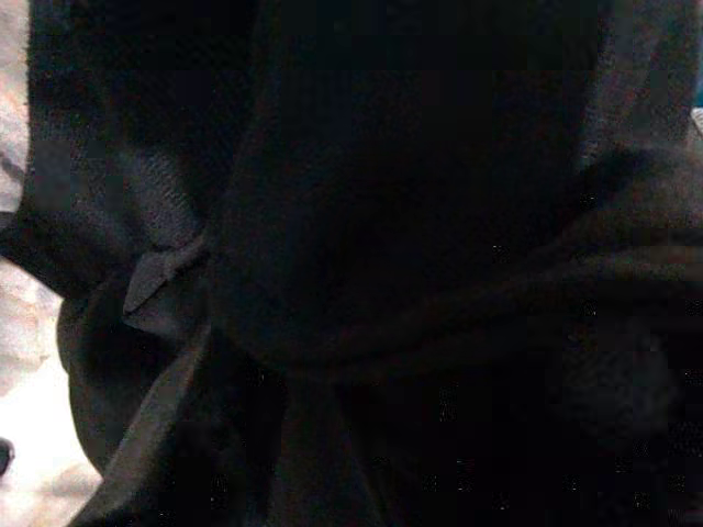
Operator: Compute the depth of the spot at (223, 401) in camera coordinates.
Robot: 68 mm
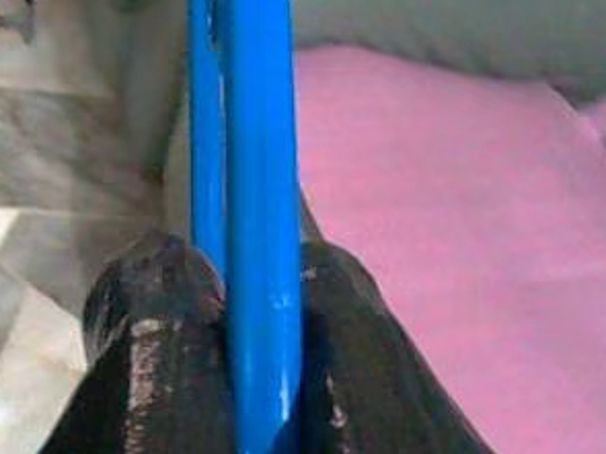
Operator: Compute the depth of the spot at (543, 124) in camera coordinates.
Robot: 827 mm
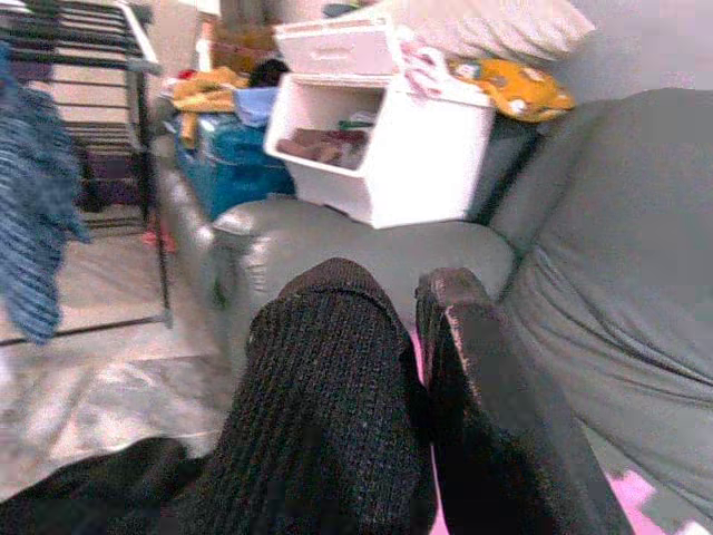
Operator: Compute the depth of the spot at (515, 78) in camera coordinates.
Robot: 932 mm
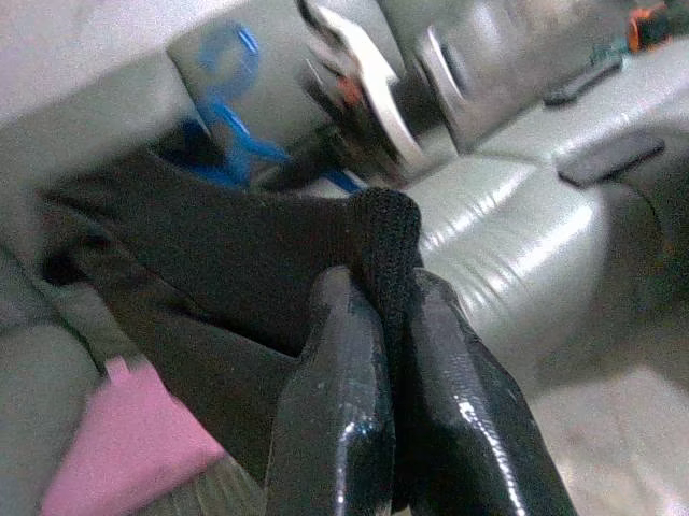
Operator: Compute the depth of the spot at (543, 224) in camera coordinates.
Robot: 760 mm
